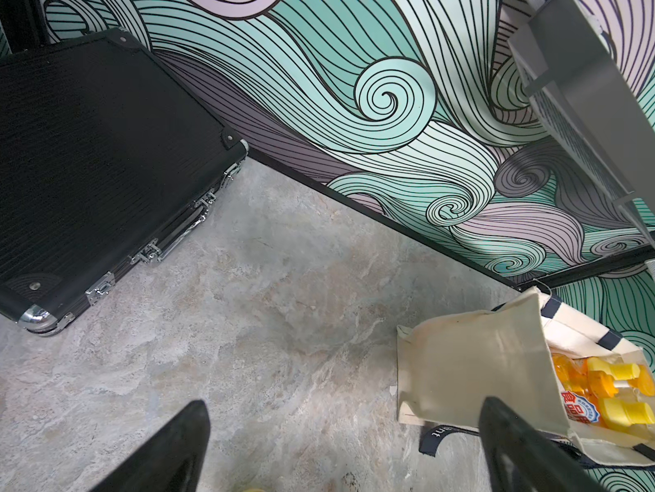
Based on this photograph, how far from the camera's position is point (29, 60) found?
30.2 centimetres

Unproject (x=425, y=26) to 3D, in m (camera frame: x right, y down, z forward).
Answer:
(0.124, -0.258, 0.343)

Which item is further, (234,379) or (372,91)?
(372,91)

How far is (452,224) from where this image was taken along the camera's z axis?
0.659 meters

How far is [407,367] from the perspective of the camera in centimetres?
46.2

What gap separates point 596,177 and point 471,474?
488 mm

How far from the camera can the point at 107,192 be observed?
0.294 meters

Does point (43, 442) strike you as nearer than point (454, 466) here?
Yes

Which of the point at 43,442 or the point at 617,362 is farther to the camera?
the point at 617,362

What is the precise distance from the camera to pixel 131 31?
379 millimetres

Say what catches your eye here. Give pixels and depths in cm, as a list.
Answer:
- black hard case [83,169]: 29.0 cm
- cream shopping bag [465,365]: 36.5 cm

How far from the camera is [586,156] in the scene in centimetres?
27.8

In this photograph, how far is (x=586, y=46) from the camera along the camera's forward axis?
0.769ft

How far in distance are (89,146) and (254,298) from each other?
0.237 metres

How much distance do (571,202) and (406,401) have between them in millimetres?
531

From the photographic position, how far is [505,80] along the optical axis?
38.3cm

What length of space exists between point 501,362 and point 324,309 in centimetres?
25.3

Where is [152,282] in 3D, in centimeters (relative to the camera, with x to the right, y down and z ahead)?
(-20.7, 4.1, 34.0)
